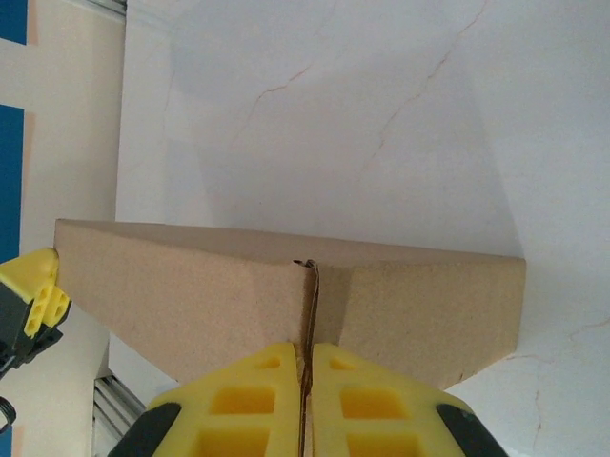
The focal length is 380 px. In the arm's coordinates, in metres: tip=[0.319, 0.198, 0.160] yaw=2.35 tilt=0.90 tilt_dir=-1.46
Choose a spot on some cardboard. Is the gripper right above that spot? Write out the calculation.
Cardboard: pixel (197, 297)
Where the gripper would land: (365, 344)
Error right in the image ≈ -0.047 m
Error up in the image ≈ 0.010 m
Image right, in the arm's axes = (cos(yaw), sin(yaw)) = (cos(2.35), sin(2.35)) = (-0.703, 0.711)
Image up, in the arm's axes = (-sin(yaw), cos(yaw)) = (-0.711, -0.703)
Move = error right · image right + error up · image up = -0.047 · (-0.703, 0.711) + 0.010 · (-0.711, -0.703) = (0.026, -0.040) m
Goal = tip + move = (0.319, 0.198) + (0.026, -0.040) = (0.345, 0.158) m
Length of the move = √(0.026² + (-0.040)²) = 0.048 m
Lined up (within 0.02 m)? 0.048 ≥ 0.02, so no
